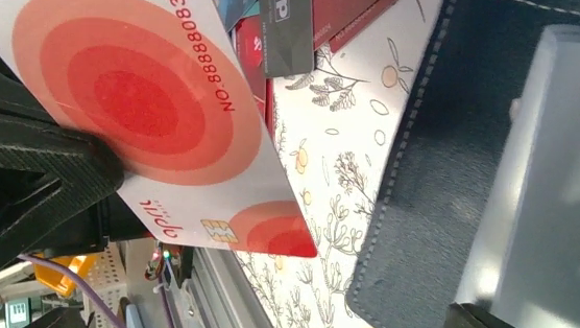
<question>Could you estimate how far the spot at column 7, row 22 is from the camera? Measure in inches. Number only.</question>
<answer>3.2</answer>
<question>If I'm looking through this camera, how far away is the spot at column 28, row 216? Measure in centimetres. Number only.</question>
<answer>12.5</answer>
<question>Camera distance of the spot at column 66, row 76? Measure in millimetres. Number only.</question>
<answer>90</answer>
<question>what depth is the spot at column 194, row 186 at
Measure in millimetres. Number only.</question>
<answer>111</answer>
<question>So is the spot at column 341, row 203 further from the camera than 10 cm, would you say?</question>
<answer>Yes</answer>
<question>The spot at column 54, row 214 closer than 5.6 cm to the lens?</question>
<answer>No</answer>
